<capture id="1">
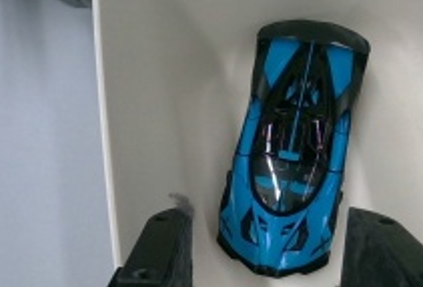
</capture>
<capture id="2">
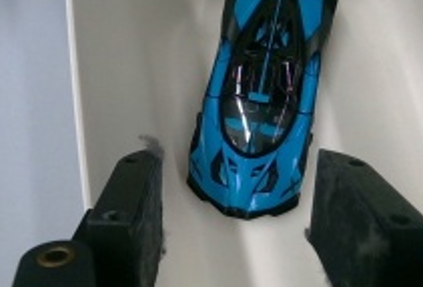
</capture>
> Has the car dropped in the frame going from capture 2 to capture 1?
Yes
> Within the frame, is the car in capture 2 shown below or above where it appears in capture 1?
Above
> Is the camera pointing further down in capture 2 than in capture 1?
Yes
